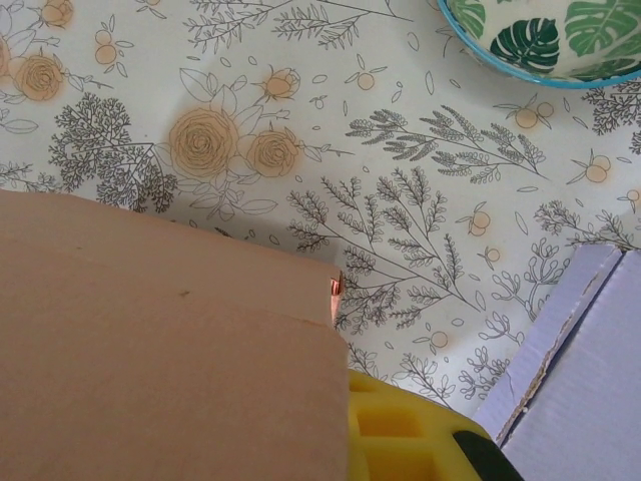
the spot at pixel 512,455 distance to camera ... 0.182 m
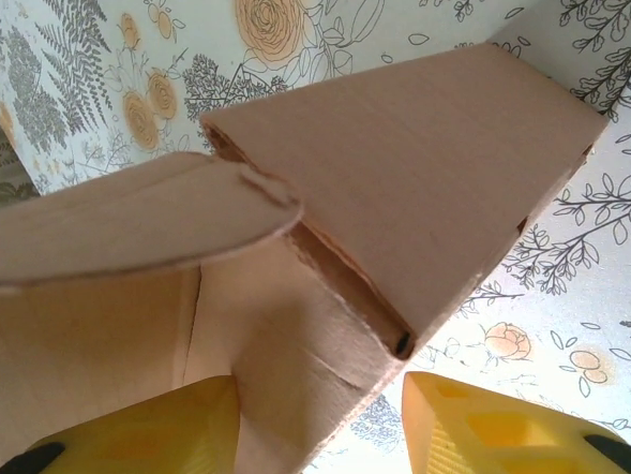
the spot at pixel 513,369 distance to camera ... 0.164 m
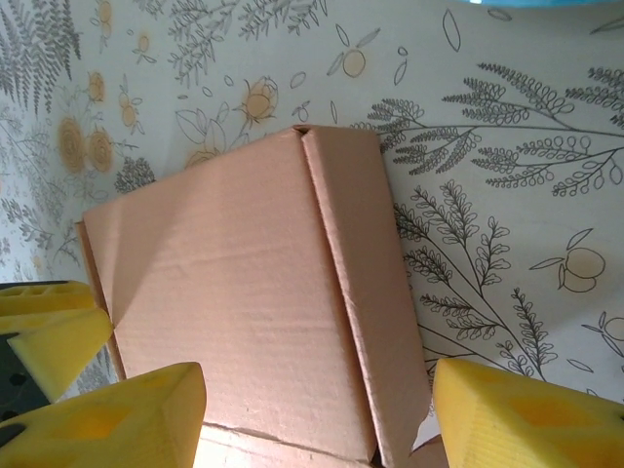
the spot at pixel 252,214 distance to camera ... 0.121 m
